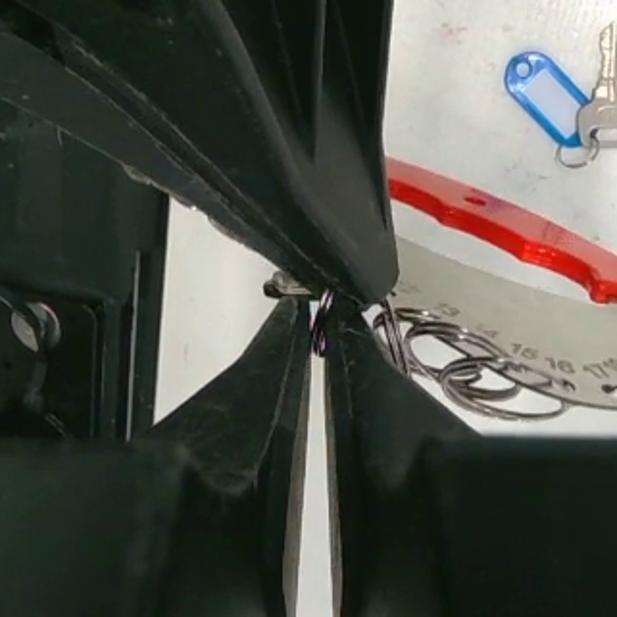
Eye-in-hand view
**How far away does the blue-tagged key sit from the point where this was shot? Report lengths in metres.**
Around 0.328 m.

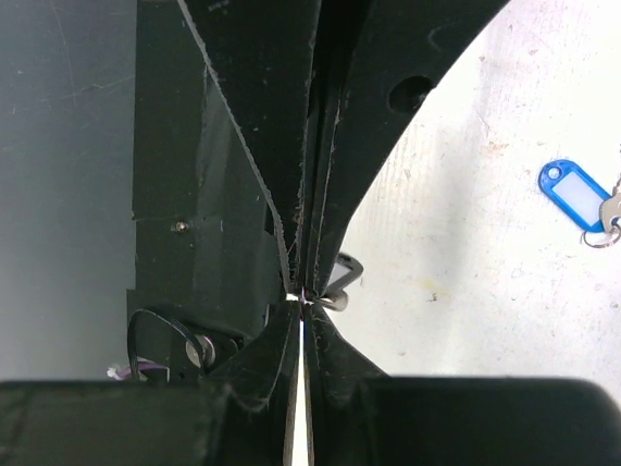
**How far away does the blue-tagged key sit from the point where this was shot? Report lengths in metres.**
Around 0.241 m.

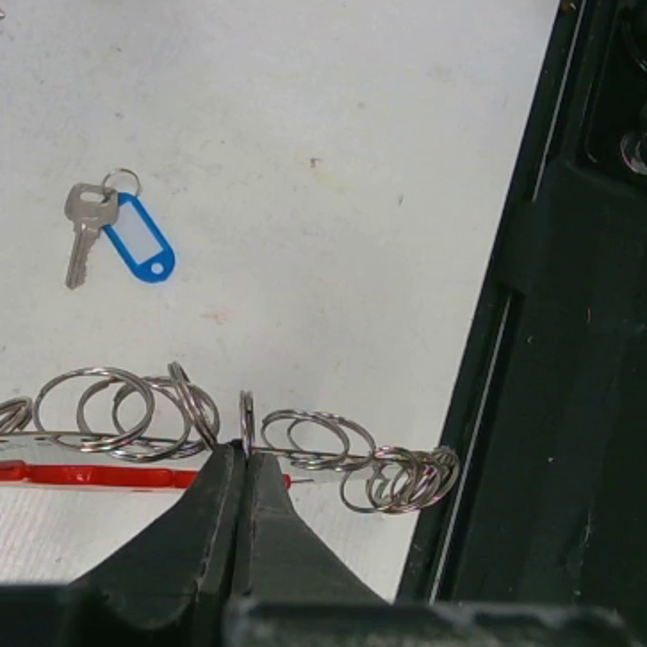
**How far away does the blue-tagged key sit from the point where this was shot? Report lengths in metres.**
Around 0.334 m.

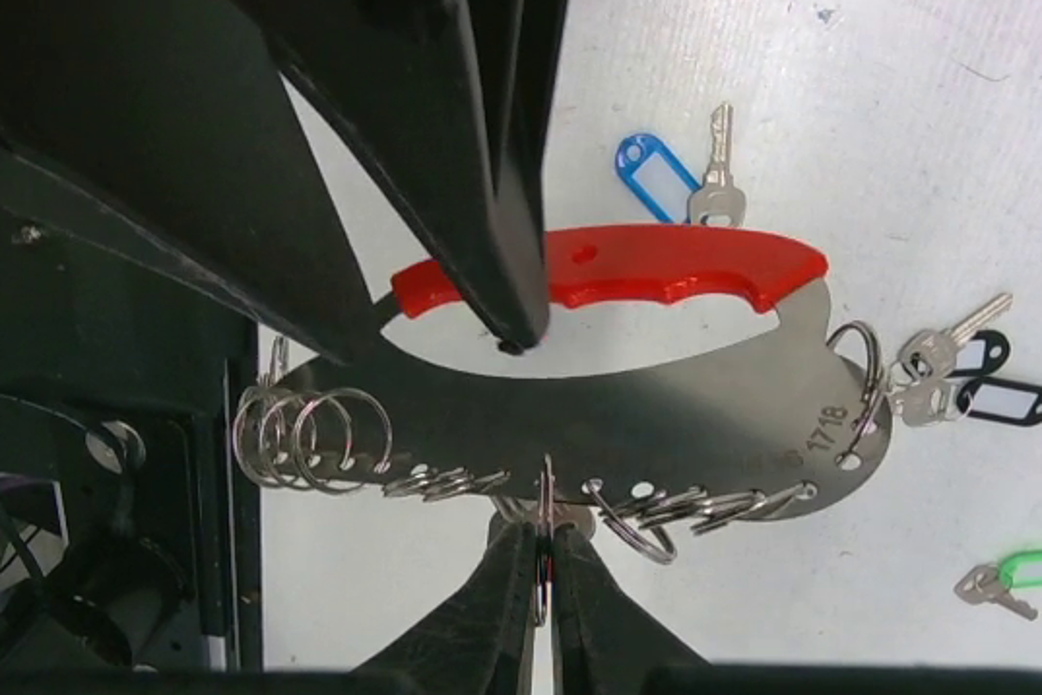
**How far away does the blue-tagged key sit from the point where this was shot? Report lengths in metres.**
Around 0.320 m.

